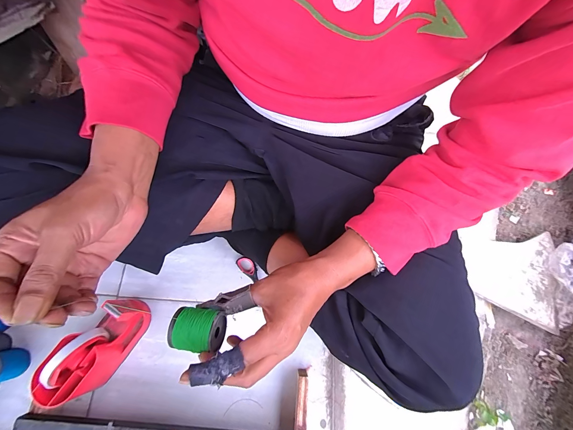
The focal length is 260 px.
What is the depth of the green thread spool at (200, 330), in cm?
28.6
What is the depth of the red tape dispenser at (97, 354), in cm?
39.8
